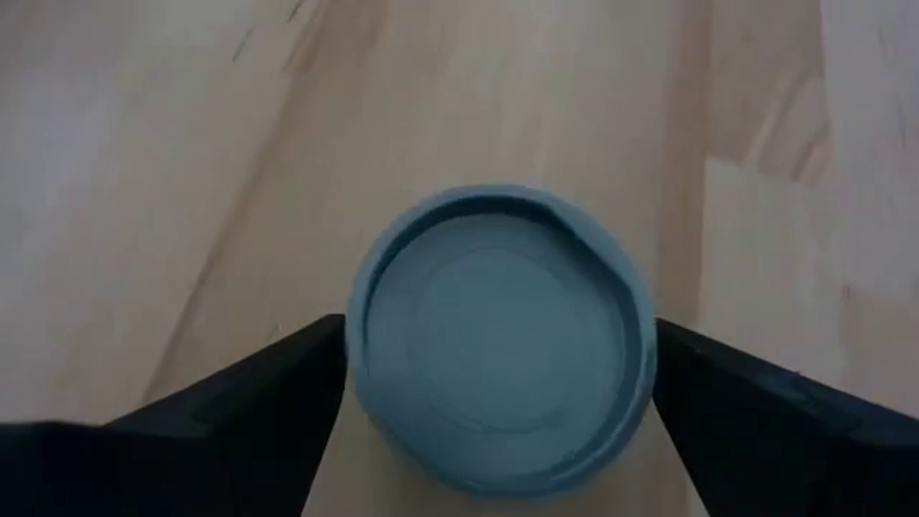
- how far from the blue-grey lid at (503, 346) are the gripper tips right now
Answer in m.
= 0.007
